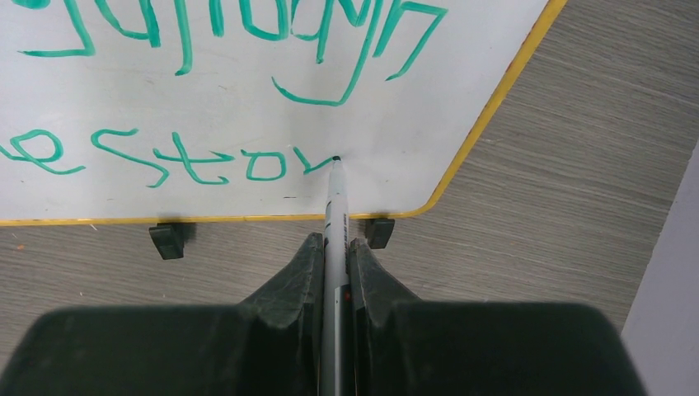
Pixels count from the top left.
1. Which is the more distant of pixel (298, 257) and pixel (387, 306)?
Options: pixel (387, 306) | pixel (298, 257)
pixel (298, 257)
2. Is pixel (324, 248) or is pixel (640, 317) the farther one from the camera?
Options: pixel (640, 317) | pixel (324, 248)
pixel (640, 317)
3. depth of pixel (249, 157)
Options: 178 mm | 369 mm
178 mm
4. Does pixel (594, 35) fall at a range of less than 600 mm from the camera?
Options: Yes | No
Yes
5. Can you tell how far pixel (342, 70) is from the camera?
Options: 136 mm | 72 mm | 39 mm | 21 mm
136 mm
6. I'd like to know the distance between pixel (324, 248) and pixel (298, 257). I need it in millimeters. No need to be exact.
14 mm.
